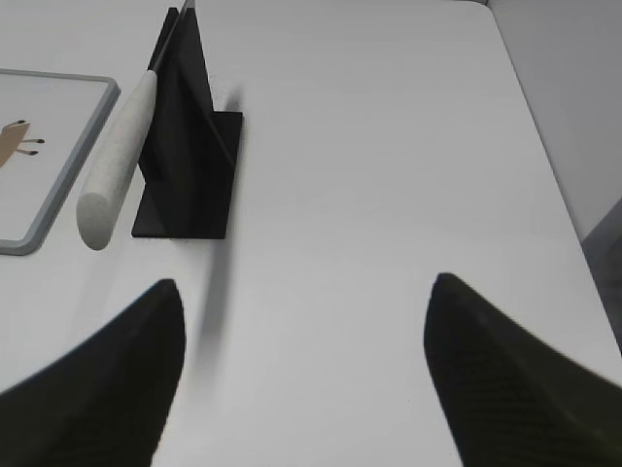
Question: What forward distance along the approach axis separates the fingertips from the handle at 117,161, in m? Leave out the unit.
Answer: 0.153

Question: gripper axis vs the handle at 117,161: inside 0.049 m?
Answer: No

